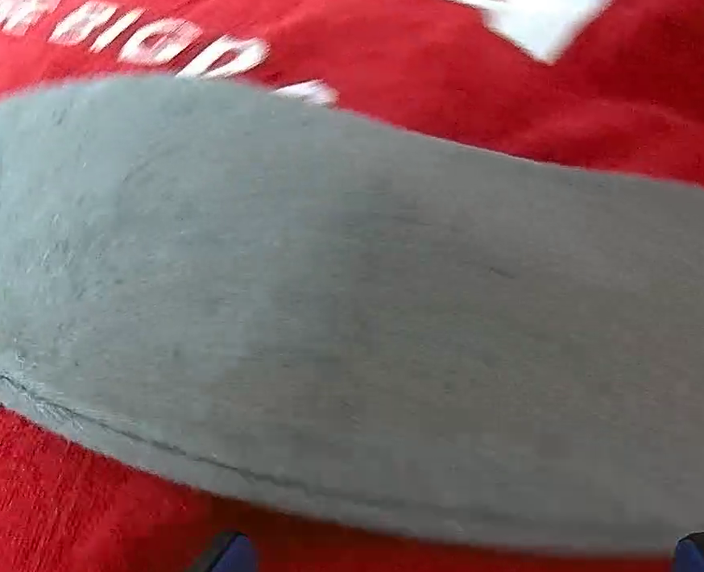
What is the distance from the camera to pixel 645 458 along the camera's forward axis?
0.11 meters

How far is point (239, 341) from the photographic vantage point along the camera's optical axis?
0.12 m

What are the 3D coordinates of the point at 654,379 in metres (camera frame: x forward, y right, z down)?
(0.117, 0.081, 0.023)

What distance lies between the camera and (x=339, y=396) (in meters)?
0.12

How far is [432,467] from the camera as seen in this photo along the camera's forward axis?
0.358 ft

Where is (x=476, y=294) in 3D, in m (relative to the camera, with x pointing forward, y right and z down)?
(0.131, 0.033, 0.002)

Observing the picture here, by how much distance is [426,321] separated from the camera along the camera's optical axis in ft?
0.42

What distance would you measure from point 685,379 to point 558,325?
0.04 meters

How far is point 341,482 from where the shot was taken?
4.26 inches

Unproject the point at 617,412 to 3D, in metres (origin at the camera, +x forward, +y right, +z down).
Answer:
(0.113, 0.068, 0.031)

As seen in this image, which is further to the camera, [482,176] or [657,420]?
[482,176]

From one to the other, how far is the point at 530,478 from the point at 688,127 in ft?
0.60

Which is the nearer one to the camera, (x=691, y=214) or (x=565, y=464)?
(x=565, y=464)

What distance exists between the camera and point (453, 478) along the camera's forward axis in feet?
0.35

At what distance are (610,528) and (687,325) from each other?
66 millimetres

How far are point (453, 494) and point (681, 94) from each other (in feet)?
0.72

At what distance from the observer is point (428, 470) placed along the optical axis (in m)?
0.11

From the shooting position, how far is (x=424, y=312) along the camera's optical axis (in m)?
0.13

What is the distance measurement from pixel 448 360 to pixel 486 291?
0.02m

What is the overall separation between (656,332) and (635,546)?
0.06 metres

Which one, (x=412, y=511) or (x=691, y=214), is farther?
(x=691, y=214)
